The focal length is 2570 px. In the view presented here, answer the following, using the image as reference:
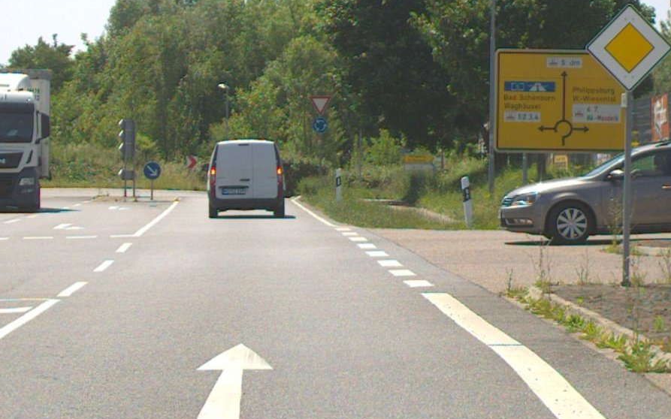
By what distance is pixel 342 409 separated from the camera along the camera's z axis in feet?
48.7

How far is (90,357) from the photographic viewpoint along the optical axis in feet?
60.0

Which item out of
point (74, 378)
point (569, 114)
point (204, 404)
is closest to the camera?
point (204, 404)

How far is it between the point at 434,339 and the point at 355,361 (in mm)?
1867

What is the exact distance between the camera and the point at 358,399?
15.3 meters

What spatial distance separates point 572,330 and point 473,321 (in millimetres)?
1298

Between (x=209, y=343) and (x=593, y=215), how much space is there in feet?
58.3

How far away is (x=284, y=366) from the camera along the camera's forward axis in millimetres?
17362

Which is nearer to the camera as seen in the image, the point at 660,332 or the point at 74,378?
the point at 74,378

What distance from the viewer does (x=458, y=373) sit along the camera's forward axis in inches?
657

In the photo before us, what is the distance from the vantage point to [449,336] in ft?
64.9

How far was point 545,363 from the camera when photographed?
1731 cm

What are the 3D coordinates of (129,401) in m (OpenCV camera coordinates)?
(-1.22, 1.13, 15.29)

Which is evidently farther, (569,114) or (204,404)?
(569,114)

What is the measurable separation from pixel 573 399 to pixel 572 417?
926 mm

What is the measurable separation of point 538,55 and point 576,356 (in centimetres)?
4364

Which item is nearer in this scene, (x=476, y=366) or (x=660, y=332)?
(x=476, y=366)

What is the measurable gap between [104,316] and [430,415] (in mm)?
8844

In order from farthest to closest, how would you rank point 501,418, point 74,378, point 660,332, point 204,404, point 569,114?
point 569,114 → point 660,332 → point 74,378 → point 204,404 → point 501,418

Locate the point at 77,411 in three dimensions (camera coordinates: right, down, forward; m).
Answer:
(-1.49, 1.16, 14.87)

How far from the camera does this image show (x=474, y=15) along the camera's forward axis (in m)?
69.9

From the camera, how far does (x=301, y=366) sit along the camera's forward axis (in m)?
17.3

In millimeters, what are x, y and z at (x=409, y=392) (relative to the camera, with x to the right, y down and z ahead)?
(447, 1108, 15700)
